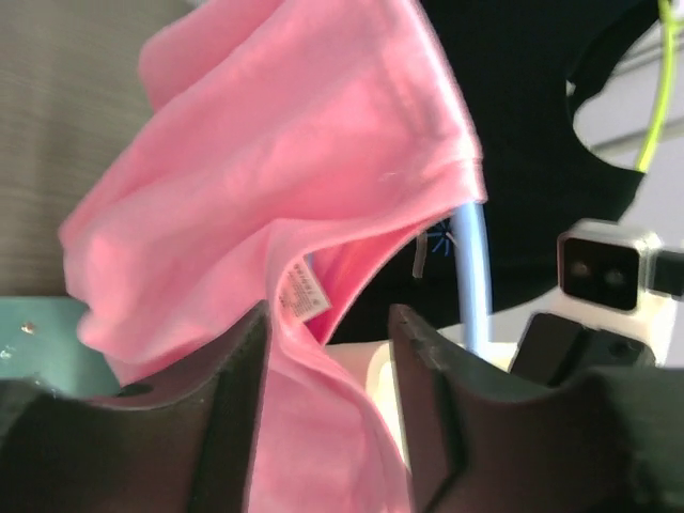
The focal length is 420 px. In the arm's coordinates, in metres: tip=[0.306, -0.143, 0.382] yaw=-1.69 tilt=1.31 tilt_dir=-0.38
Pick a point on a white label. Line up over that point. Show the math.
White label: at (305, 299)
Where the gripper would land: (74, 365)
Error right in the picture ≈ 0.017 m
Error up in the picture ≈ 0.013 m
Picture right, in the arm's axes = (cos(yaw), sin(yaw)) = (cos(-1.69), sin(-1.69)) = (-0.119, -0.993)
Picture up, in the arm's axes = (-sin(yaw), cos(yaw)) = (0.993, -0.119)
Move = error right × picture right + error up × picture up = 0.017 × (-0.119, -0.993) + 0.013 × (0.993, -0.119) = (0.011, -0.018) m
New position = tip + move = (0.306, -0.143) + (0.011, -0.018) = (0.317, -0.161) m
Length of the move = √(0.011² + (-0.018)²) = 0.021 m
Lined up before moving (within 0.02 m)? 0.021 ≥ 0.02, so no
